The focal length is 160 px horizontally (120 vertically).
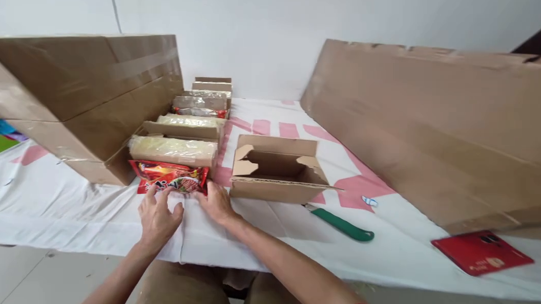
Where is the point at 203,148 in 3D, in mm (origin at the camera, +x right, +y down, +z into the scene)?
(-161, -11, 370)

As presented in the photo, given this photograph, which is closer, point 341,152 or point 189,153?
point 189,153

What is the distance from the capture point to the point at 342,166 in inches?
25.52

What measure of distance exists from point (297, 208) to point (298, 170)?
13.5 centimetres

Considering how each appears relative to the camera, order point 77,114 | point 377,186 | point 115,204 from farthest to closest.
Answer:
point 377,186 > point 115,204 > point 77,114

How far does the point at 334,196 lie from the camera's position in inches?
20.87

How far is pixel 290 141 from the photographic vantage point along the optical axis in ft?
1.454

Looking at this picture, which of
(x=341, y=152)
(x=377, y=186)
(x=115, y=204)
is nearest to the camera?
(x=115, y=204)

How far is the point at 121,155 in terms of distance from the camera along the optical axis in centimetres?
33.9

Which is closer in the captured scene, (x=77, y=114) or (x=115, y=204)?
(x=77, y=114)

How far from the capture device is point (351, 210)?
50.5 centimetres

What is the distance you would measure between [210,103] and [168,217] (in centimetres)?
52.4

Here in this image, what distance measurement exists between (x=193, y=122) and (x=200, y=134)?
10.3 centimetres

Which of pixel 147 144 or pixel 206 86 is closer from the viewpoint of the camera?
pixel 147 144

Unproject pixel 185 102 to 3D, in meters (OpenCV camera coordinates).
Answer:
(-0.327, -0.259, 0.570)

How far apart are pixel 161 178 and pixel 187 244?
0.670 feet

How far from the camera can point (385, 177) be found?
625 mm

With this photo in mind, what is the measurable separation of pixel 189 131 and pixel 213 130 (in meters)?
0.066

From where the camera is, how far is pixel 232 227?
0.327 metres

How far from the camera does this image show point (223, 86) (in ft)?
2.581

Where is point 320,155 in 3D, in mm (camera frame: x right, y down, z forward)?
(177, 15, 672)

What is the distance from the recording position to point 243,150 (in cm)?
38.8

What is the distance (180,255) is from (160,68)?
0.697 metres
